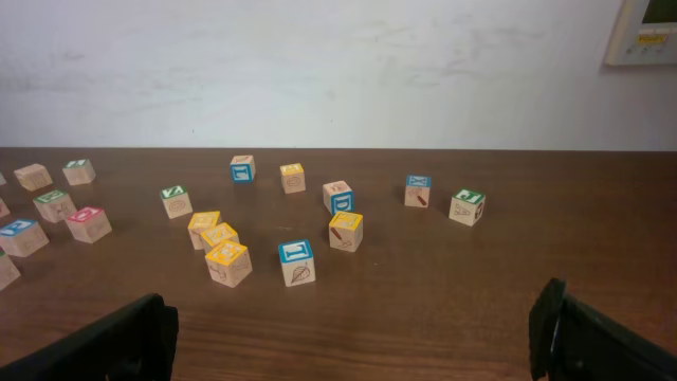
Question: Tell me the sideways distance I'd have to cover to line up with the block at column 297, row 259. Reply in plain English.
Answer: From here, 0.037 m left.

Question: How much farther forward along the gripper's pointing direction is the block at column 297, row 259 than the fingertips? Reply in plain English.
Answer: Roughly 0.196 m.

